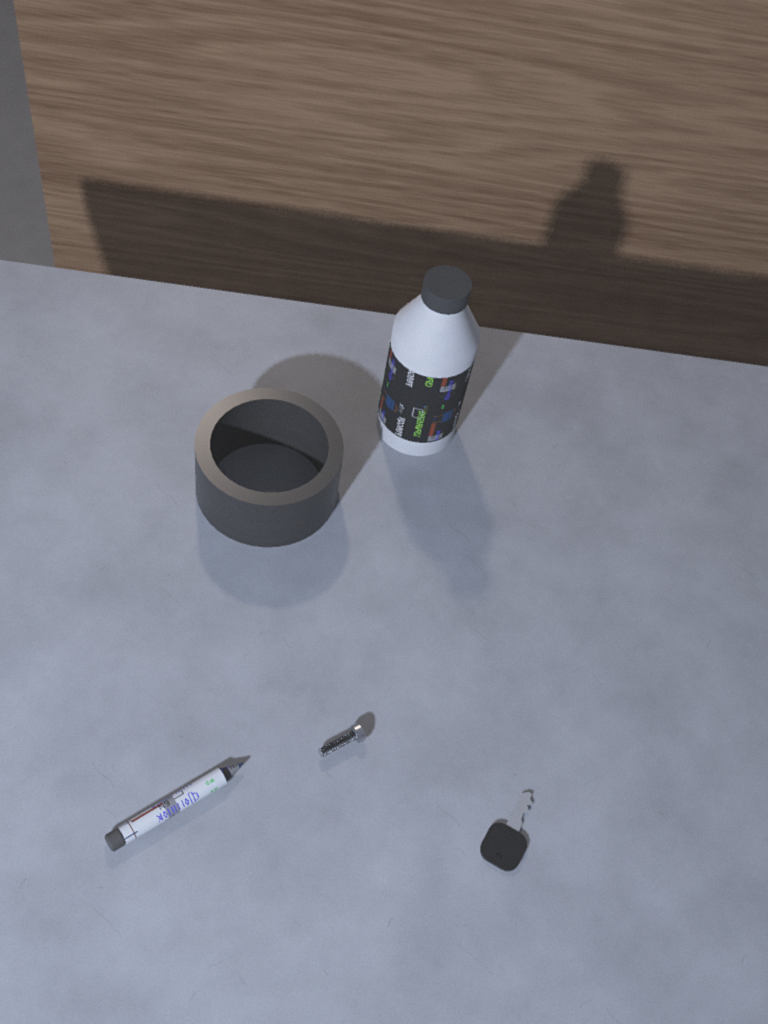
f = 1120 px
> teleop here, will the bottle at column 429, row 365 fit between the pads at 2.2 cm open? Answer yes or no.
no
> the roll of tape at column 267, row 427 how wide
Reply in plain English.
The roll of tape at column 267, row 427: about 9.2 cm.
> What's the distance from my viewpoint to the bottle at column 429, row 365? Reply in plain English.
Roughly 71.2 cm from the viewpoint.
